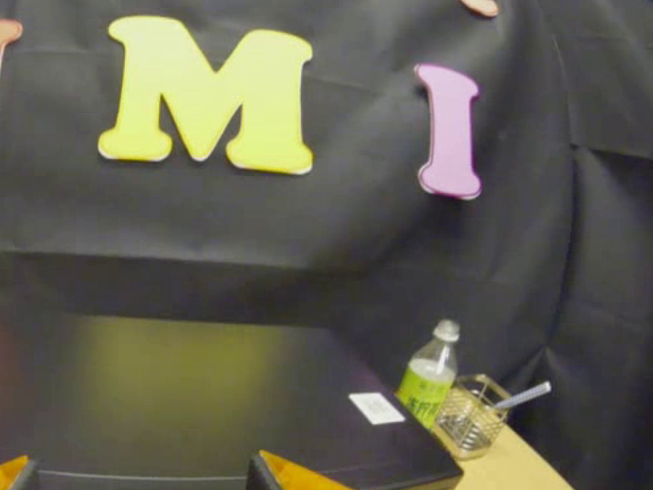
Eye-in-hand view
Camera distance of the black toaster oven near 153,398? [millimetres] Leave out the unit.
270
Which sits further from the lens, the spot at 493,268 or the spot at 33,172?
spot at 493,268
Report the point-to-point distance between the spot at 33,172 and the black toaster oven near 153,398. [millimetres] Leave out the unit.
539
